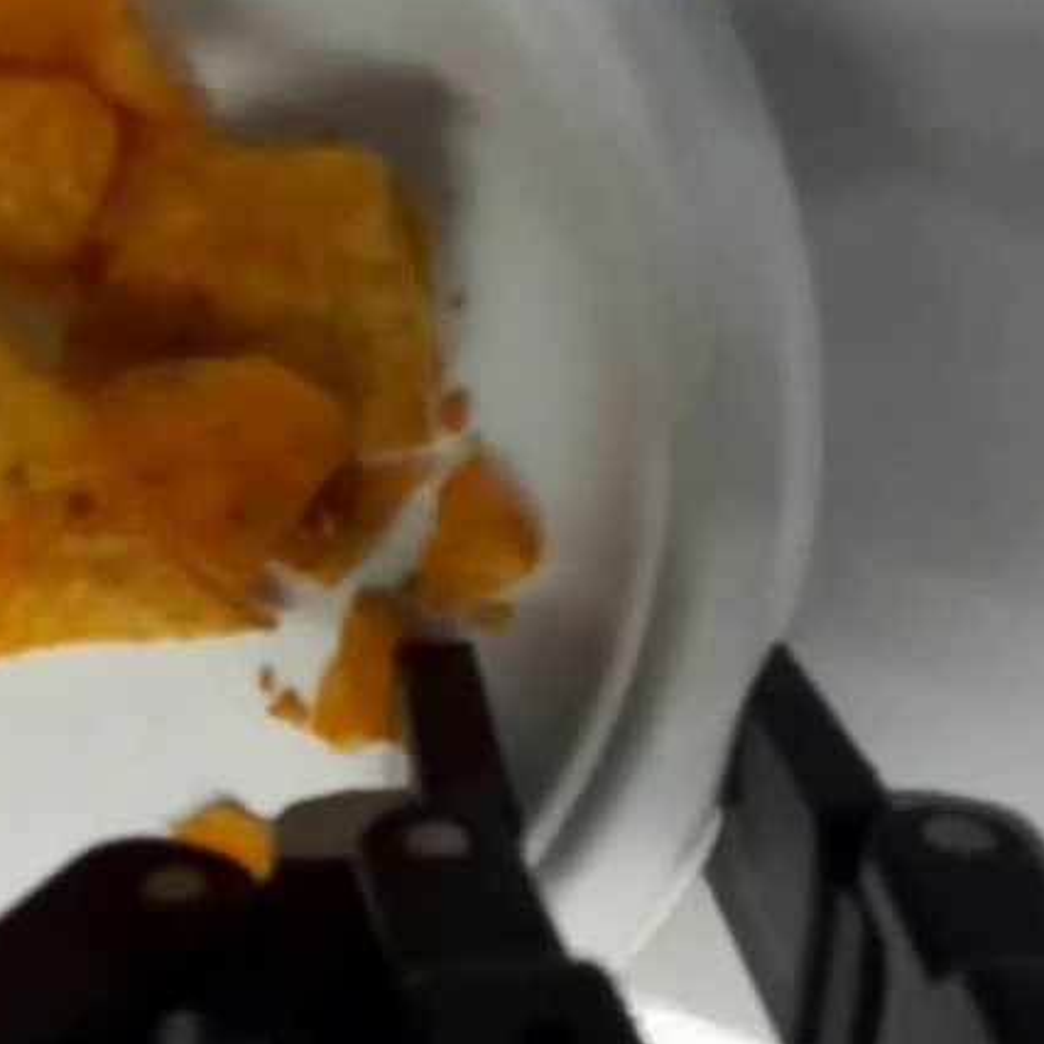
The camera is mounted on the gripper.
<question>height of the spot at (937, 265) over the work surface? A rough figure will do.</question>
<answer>0 cm</answer>
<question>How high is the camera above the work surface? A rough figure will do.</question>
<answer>16 cm</answer>
